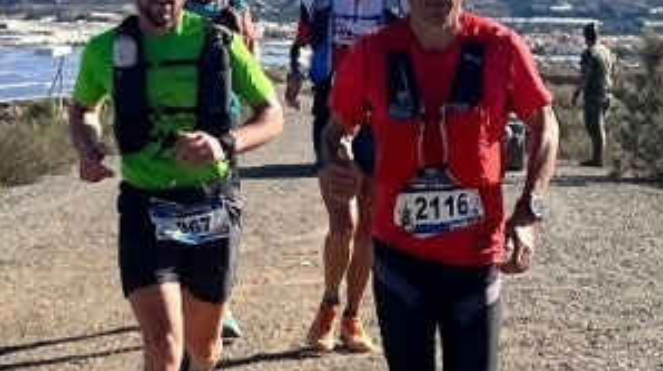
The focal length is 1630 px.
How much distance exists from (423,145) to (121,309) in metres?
4.90

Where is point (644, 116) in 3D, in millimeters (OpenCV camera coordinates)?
(4126, -911, 21608)

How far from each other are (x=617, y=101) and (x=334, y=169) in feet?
69.1

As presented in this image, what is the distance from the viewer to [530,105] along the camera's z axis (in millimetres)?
5061

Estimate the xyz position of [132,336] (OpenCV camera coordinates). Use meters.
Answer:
(-1.08, 0.82, 8.81)

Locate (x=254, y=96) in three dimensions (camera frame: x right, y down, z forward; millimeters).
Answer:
(-283, -328, 5992)

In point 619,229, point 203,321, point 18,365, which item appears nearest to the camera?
point 203,321

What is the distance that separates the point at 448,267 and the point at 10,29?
203 ft

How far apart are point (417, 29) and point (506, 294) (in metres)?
5.68

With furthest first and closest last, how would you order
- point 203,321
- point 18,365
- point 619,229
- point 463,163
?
point 619,229 → point 18,365 → point 203,321 → point 463,163

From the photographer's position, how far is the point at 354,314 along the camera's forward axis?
27.6ft

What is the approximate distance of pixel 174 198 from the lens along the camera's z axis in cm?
579

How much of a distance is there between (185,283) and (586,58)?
1513cm

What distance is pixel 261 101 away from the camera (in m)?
6.00

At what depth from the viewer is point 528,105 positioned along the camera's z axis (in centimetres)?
506

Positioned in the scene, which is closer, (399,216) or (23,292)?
(399,216)

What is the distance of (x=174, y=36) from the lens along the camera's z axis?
582 cm

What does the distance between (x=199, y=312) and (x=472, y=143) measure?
1421 millimetres

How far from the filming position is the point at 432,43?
5026 mm

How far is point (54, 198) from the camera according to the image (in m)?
16.4

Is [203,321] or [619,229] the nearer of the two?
[203,321]

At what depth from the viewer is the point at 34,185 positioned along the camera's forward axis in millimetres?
18313

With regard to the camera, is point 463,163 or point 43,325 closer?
point 463,163
